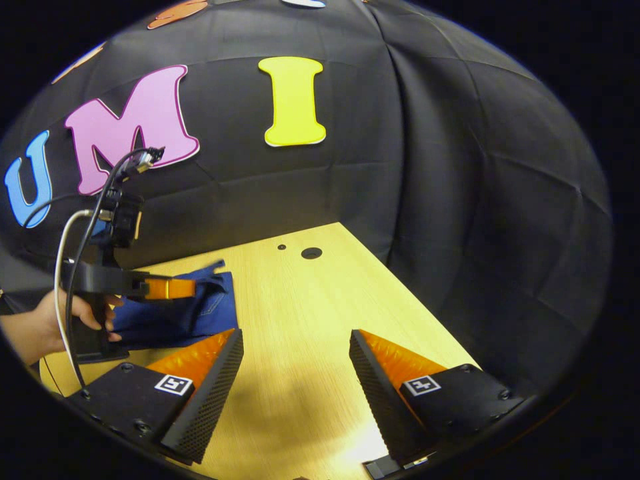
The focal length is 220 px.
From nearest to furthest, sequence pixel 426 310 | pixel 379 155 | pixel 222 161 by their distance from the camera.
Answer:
pixel 426 310, pixel 222 161, pixel 379 155

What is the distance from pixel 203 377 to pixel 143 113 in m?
0.569

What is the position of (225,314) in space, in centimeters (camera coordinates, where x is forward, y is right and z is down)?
(35.6, -17.9, 16.2)

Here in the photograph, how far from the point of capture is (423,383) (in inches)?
2.51

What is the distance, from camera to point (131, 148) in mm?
301

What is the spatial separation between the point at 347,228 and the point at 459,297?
486mm

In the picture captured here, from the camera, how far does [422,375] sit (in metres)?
0.077

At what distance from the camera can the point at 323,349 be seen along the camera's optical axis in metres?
0.297

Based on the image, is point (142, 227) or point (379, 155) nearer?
point (142, 227)

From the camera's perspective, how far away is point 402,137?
1.895ft

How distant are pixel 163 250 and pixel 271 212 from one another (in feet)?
1.153

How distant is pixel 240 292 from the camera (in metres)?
0.430

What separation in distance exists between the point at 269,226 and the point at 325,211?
0.171 m

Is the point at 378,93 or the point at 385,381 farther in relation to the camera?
the point at 378,93

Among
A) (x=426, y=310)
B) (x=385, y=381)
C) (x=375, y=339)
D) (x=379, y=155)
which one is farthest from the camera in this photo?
(x=379, y=155)

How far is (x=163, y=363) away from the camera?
0.071m

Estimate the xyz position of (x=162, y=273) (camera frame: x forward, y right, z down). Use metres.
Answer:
(0.494, -0.458, 0.111)

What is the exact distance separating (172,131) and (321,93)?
38.1cm

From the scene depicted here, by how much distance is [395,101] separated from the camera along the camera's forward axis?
50.5 centimetres

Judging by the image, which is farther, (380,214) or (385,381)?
(380,214)

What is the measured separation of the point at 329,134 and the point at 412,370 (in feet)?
1.883

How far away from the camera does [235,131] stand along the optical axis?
0.411 meters

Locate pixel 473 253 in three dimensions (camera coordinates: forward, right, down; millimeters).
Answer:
(537, 481, 41)
